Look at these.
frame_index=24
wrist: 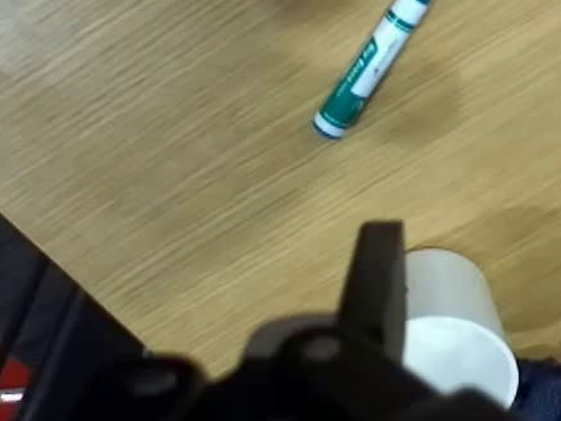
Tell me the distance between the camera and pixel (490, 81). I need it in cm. 52.7 cm.
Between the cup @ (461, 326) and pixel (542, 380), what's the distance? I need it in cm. 11.4 cm.
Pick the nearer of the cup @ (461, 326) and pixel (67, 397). The cup @ (461, 326).
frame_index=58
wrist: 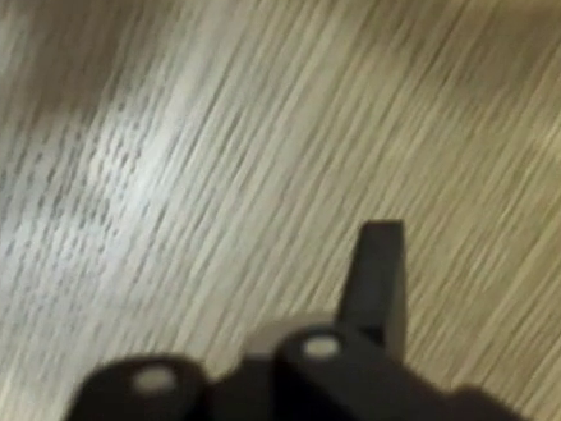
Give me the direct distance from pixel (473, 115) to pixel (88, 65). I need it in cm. 11.6 cm.
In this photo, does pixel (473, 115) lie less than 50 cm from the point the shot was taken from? Yes.
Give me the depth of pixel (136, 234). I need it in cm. 32.1 cm.
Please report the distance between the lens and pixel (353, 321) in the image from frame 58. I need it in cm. 12.7 cm.
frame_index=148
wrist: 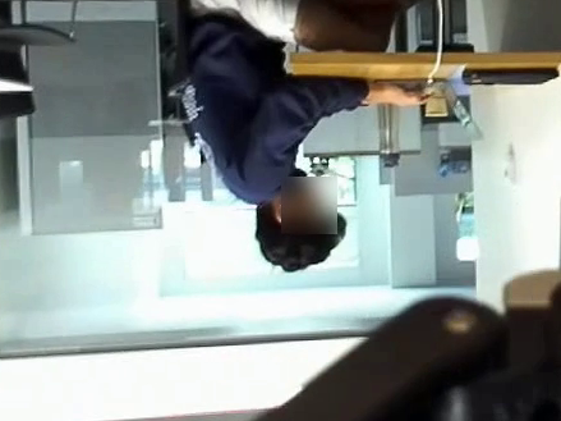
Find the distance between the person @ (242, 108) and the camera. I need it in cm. 268.2 cm.
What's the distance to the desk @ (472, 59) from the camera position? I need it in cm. 219.9 cm.
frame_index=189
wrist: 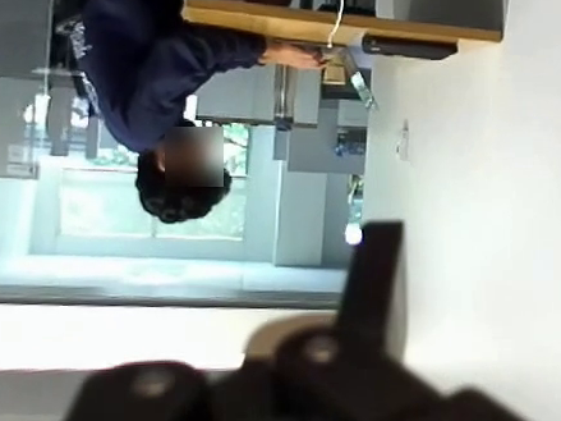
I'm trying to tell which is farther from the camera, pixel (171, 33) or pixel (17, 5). Pixel (17, 5).
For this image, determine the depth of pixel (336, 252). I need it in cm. 597.4 cm.
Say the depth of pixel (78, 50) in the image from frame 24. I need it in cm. 54.0 cm.
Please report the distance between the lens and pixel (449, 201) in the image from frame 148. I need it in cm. 585.3 cm.
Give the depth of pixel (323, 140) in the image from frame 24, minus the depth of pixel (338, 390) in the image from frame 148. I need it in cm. 44.7 cm.
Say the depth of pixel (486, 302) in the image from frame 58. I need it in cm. 32.4 cm.
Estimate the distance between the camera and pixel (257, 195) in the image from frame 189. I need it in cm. 591.4 cm.
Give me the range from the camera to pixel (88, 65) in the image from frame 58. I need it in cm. 29.3 cm.
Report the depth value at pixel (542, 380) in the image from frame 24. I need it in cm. 59.3 cm.
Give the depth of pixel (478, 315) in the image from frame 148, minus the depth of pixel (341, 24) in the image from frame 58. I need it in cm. -15.9 cm.
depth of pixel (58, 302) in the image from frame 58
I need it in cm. 33.8 cm.
